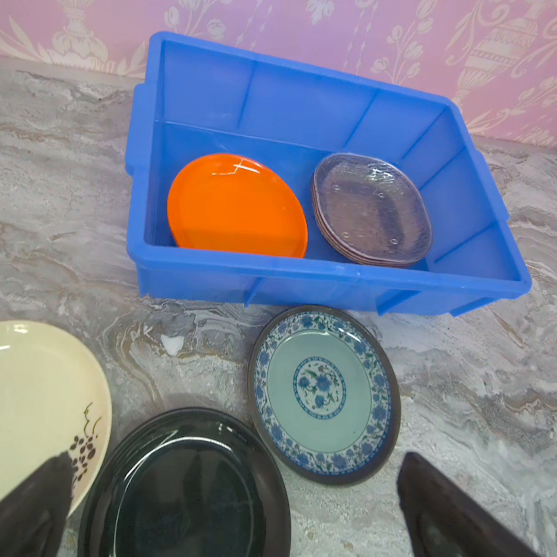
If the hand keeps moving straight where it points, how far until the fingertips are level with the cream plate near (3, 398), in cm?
12.9
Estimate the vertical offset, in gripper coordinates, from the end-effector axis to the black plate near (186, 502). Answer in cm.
down 16.8
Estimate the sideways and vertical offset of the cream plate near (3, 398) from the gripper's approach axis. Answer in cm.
left 17.7, down 10.4
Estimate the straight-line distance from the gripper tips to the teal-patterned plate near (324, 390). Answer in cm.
24.8
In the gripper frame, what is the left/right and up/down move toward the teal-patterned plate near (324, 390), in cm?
right 8.5, down 14.6
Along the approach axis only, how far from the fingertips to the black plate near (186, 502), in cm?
9.4
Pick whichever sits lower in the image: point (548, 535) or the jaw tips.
point (548, 535)
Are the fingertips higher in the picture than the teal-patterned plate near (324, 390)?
no
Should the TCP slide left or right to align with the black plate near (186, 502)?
left
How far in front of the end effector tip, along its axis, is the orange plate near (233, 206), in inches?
11.6
